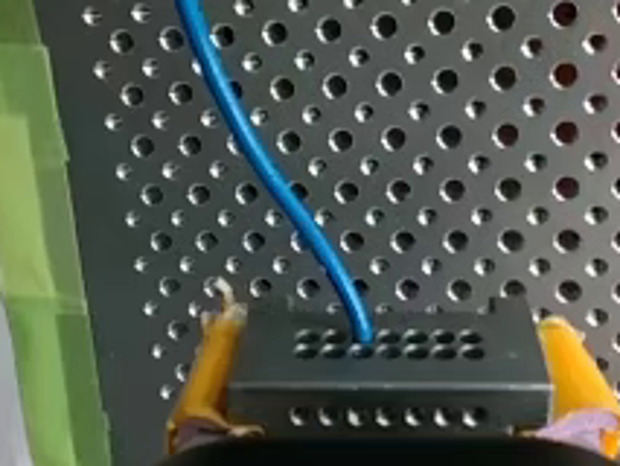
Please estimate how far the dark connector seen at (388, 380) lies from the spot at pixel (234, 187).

24.0 centimetres

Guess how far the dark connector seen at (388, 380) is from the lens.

10.6 centimetres

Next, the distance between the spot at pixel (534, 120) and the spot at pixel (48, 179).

19.5 centimetres

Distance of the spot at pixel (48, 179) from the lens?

36.3 centimetres

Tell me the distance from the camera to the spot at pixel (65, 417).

40.9 centimetres

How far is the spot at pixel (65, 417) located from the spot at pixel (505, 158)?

23.4 centimetres

